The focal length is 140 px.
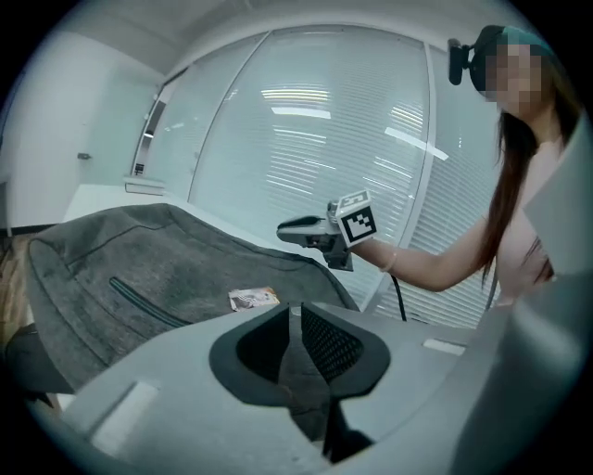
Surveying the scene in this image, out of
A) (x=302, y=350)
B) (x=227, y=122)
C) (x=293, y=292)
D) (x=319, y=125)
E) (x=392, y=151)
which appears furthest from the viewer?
(x=227, y=122)

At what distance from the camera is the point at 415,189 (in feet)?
1.32

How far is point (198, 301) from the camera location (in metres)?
0.15

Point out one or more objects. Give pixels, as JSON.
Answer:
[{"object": "bag", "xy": [111, 261]}, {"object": "zipped pocket", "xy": [148, 302]}]

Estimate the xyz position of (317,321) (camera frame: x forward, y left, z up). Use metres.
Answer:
(0.084, -0.014, -0.057)

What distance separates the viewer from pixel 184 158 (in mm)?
732

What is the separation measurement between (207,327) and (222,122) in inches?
38.79

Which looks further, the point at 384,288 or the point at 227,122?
the point at 227,122

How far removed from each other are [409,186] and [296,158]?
457 millimetres

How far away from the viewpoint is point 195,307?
0.449 feet

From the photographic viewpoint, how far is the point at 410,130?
390mm

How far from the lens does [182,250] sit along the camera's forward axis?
0.19m

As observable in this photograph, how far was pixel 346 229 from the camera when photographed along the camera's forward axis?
0.22m

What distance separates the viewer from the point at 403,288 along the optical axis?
1.431 feet

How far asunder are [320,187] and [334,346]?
525 millimetres

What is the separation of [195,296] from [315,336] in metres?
0.16

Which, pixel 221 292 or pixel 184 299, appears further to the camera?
pixel 221 292

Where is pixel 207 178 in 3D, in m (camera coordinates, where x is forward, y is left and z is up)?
(0.684, 0.503, 0.324)
